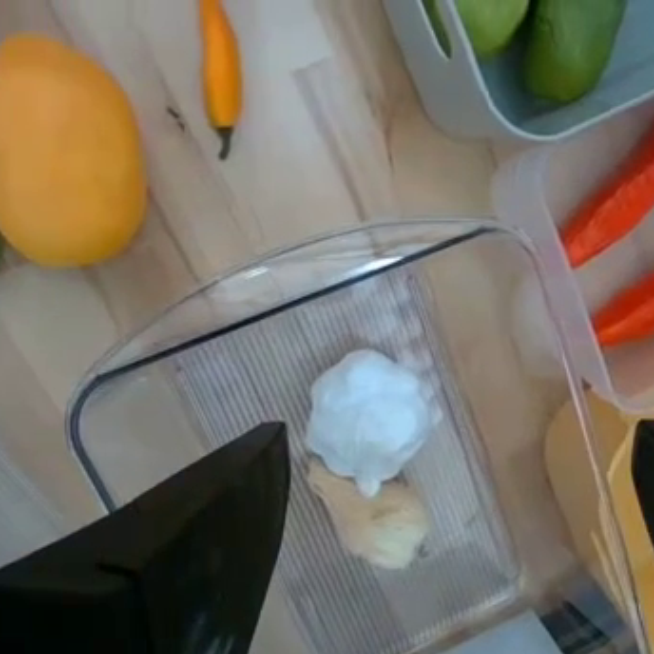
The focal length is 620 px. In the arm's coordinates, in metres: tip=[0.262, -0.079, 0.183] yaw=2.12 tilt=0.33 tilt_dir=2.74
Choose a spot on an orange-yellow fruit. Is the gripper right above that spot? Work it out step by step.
Orange-yellow fruit: pixel (57, 154)
Where the gripper would land: (323, 318)
Gap right in the picture ≈ -0.094 m
Gap up in the picture ≈ 0.063 m
Picture right, in the arm's axes = (cos(yaw), sin(yaw)) = (cos(2.12), sin(2.12)) = (-0.522, 0.853)
Picture up, in the arm's axes = (-sin(yaw), cos(yaw)) = (-0.853, -0.522)
Move = gap right × picture right + gap up × picture up = -0.094 × (-0.522, 0.853) + 0.063 × (-0.853, -0.522) = (-0.005, -0.113) m
Goal = tip + move = (0.262, -0.079) + (-0.005, -0.113) = (0.257, -0.192) m
Length of the move = √((-0.005)² + (-0.113)²) = 0.113 m
Lined up (within 0.02 m)? 0.113 ≥ 0.02, so no
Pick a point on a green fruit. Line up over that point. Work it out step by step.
Green fruit: pixel (584, 50)
Where the gripper would land: (323, 318)
Gap right in the picture ≈ 0.102 m
Gap up in the picture ≈ 0.112 m
Picture right, in the arm's axes = (cos(yaw), sin(yaw)) = (cos(2.12), sin(2.12)) = (-0.522, 0.853)
Picture up, in the arm's axes = (-sin(yaw), cos(yaw)) = (-0.853, -0.522)
Move = gap right × picture right + gap up × picture up = 0.102 × (-0.522, 0.853) + 0.112 × (-0.853, -0.522) = (-0.149, 0.029) m
Goal = tip + move = (0.262, -0.079) + (-0.149, 0.029) = (0.113, -0.050) m
Length of the move = √((-0.149)² + 0.029²) = 0.152 m
Lined up to begin with (within 0.02 m)? 0.152 ≥ 0.02, so no
